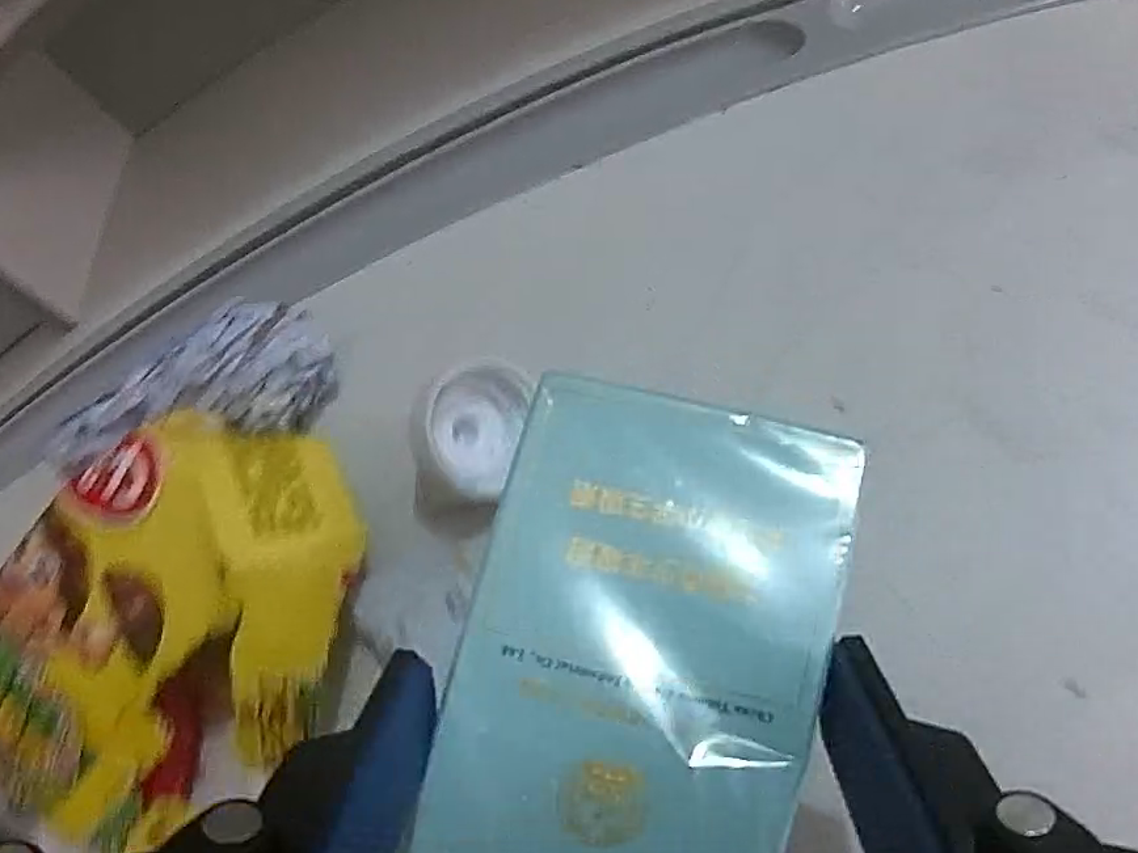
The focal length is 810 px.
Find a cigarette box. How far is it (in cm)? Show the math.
Pixel: (639, 658)
Opposite edges: (453, 663), (810, 760)
Size in pixels = √((810 - 453)² + (760 - 663)²) = 370 px
Actual size ≈ 5.5 cm
Depth = focal length × actual size / size in pixels = 810 × 5.5 / 370 = 12.0 cm
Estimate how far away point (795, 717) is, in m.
0.114
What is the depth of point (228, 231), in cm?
28.1
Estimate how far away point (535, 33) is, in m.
0.263
